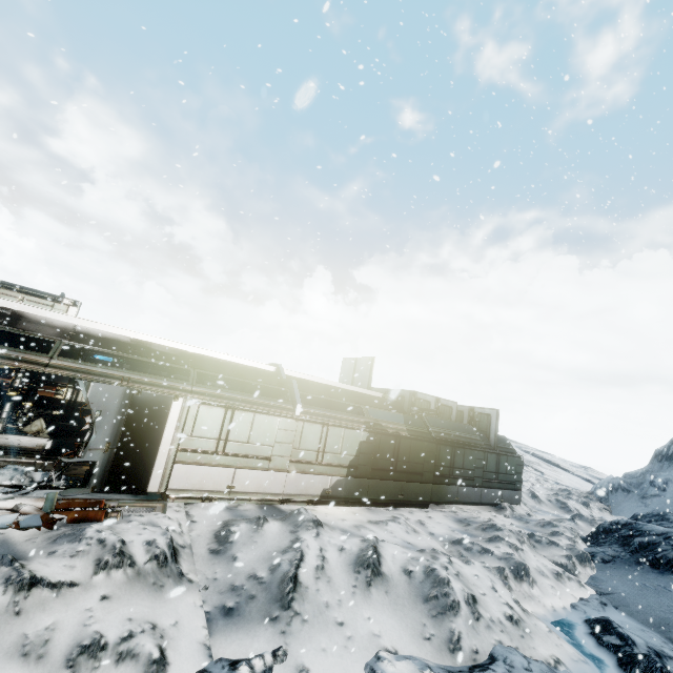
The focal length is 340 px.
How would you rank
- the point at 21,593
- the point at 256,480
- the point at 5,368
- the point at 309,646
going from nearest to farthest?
the point at 21,593 < the point at 309,646 < the point at 256,480 < the point at 5,368

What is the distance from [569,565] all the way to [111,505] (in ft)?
49.9

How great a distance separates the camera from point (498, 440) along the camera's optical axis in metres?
19.3

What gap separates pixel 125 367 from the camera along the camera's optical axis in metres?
17.2

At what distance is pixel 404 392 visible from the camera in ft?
59.1

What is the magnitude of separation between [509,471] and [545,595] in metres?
8.65

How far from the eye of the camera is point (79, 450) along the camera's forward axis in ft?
26.7

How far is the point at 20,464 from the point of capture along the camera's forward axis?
11023 mm

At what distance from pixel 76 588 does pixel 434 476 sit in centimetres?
1317

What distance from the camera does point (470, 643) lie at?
273 inches

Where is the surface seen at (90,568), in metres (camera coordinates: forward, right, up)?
(5.79, -4.22, -3.99)

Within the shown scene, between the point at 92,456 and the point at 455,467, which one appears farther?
the point at 455,467

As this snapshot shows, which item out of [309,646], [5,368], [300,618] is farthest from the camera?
[5,368]

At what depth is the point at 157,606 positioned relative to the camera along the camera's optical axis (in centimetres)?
587

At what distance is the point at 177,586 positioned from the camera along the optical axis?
6.48 m

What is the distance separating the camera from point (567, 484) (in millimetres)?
32469

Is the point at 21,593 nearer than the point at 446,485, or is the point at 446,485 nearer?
the point at 21,593

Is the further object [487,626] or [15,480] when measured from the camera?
[15,480]

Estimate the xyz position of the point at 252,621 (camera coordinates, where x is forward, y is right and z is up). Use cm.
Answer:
(619, -154, -525)

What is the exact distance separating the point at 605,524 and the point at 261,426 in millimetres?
17654

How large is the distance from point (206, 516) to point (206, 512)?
0.22 metres

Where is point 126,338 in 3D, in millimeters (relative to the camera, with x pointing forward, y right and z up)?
(11719, -7306, -55)

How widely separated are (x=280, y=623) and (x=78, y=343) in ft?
31.3
